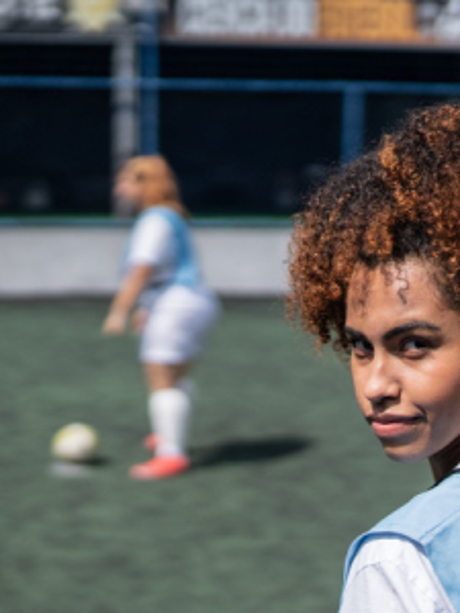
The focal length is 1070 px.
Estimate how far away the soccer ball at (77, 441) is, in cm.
661.9
